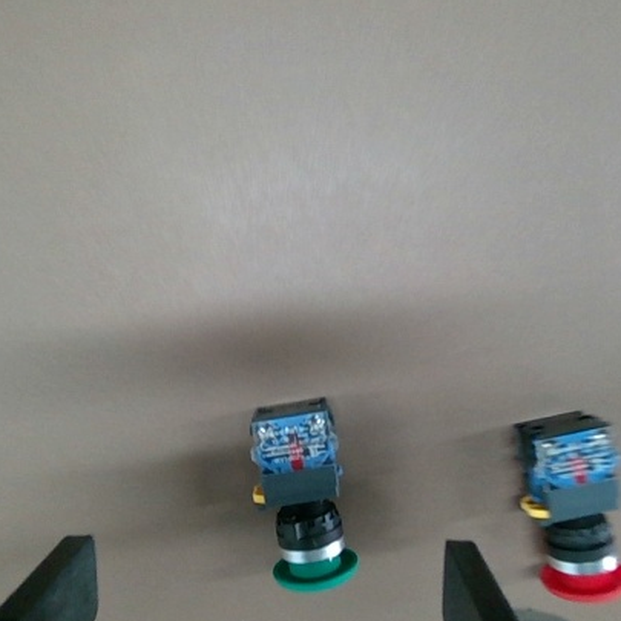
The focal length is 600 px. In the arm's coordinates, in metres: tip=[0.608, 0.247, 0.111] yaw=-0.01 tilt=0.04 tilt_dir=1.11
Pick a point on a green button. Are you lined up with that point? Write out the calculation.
Green button: at (312, 499)
Spot straight below the gripper: (284, 462)
Offset right in the image ≈ 0.012 m
Offset up in the image ≈ -0.017 m
Image right, in the arm's axes = (cos(yaw), sin(yaw)) = (cos(-0.01), sin(-0.01)) = (1.000, -0.010)
Image up, in the arm's axes = (-sin(yaw), cos(yaw)) = (0.010, 1.000)
Move = offset right × image right + offset up × image up = 0.012 × (1.000, -0.010) + (-0.017) × (0.010, 1.000) = (0.012, -0.017) m
Target = tip + move = (0.608, 0.247) + (0.012, -0.017) = (0.620, 0.230) m
Distance to move = √(0.012² + (-0.017)²) = 0.021 m
Lined up (within 0.02 m)? 0.021 ≥ 0.02, so no
